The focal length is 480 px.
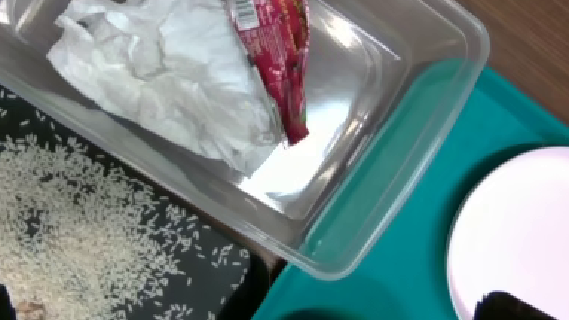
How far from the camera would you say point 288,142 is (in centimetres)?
35.7

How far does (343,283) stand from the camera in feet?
1.335

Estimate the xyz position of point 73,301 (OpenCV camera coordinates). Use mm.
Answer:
(-165, 110, 369)

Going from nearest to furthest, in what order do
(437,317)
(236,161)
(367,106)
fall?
(236,161)
(367,106)
(437,317)

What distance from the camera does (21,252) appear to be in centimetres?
35.9

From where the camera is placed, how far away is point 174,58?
1.104 ft

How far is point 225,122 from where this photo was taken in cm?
34.5

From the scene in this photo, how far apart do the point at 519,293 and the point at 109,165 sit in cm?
36.0

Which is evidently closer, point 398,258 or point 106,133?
point 106,133

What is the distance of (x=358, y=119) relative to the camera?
396mm

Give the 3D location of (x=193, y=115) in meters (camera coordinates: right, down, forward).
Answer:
(-0.065, -0.032, 0.341)

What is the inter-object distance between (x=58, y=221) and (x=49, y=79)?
108 millimetres

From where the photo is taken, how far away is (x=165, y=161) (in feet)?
1.169

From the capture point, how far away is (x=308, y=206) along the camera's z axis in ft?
1.296

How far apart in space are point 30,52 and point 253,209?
0.208 meters

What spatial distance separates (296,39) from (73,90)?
0.544ft

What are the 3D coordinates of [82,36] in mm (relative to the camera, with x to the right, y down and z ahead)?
(-137, -84, 314)

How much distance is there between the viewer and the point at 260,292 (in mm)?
393

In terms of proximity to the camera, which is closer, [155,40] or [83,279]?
[155,40]

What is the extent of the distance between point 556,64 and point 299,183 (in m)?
0.245

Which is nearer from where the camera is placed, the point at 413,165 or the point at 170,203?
the point at 413,165

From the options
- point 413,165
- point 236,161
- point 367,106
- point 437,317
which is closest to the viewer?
point 413,165

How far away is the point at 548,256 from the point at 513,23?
0.661 ft
